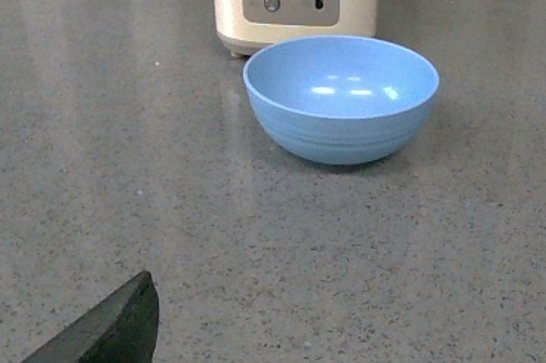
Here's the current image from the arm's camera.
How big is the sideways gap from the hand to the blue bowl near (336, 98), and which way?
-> 14 millimeters left
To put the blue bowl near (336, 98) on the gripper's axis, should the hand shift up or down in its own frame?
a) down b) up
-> a)
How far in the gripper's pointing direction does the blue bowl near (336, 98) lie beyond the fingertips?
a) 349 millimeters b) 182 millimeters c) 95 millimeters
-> a)
